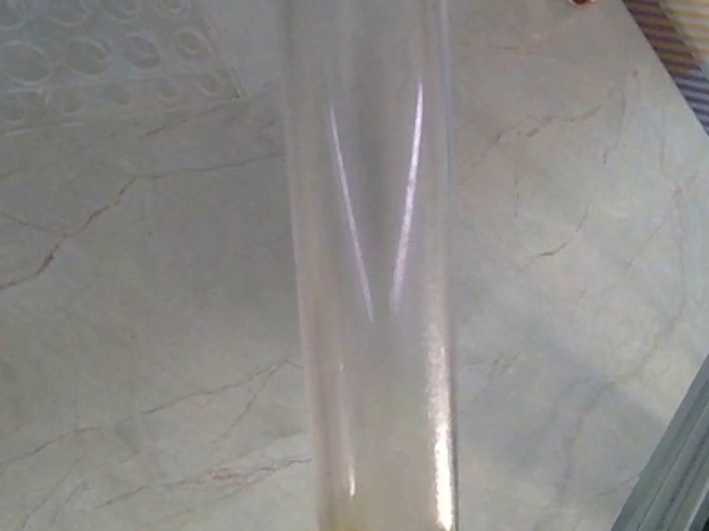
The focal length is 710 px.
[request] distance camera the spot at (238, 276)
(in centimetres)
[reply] 27.1 cm.
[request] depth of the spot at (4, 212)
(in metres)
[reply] 0.234 m.
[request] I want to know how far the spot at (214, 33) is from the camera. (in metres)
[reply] 0.305 m.
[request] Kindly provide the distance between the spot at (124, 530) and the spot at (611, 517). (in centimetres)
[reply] 22.8 cm.
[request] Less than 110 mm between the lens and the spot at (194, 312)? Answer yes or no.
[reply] No.
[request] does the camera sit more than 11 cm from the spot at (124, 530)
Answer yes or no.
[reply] Yes.
